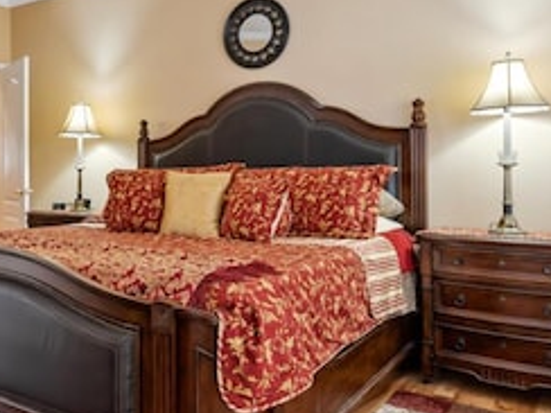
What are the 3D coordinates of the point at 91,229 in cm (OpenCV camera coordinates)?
(-111, 13, 332)

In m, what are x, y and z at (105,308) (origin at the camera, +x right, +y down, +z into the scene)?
(-0.56, 0.32, 1.81)

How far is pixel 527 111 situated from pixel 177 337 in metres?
2.34

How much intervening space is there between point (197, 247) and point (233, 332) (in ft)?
3.52

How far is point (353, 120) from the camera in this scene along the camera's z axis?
3.69m

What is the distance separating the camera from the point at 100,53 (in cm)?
458

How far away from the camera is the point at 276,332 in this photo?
1772 mm

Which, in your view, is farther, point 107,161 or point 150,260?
point 107,161

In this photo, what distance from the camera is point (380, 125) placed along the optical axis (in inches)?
144

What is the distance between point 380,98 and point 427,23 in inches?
19.0

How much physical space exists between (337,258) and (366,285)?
220 millimetres

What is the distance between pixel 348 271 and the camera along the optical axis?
8.05 feet

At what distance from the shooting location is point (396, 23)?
360cm

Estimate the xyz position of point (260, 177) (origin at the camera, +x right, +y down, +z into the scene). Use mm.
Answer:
(-114, -171, 3275)

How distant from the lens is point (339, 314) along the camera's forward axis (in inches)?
90.4

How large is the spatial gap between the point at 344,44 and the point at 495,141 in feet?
3.34

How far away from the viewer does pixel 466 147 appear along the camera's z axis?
3.50 metres

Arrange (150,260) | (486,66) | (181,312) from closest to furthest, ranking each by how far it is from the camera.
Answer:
(181,312) < (150,260) < (486,66)

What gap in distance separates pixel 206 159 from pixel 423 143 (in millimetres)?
1391

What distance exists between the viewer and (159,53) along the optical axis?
14.2ft

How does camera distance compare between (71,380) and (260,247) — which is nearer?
(71,380)

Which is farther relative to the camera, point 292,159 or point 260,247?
point 292,159

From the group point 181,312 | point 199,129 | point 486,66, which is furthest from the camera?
point 199,129
